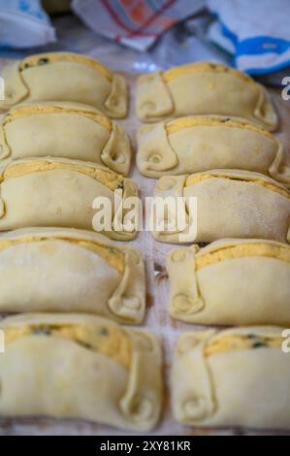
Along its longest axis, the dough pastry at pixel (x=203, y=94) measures 120 mm.
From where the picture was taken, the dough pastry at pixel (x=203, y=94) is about 657 mm away.
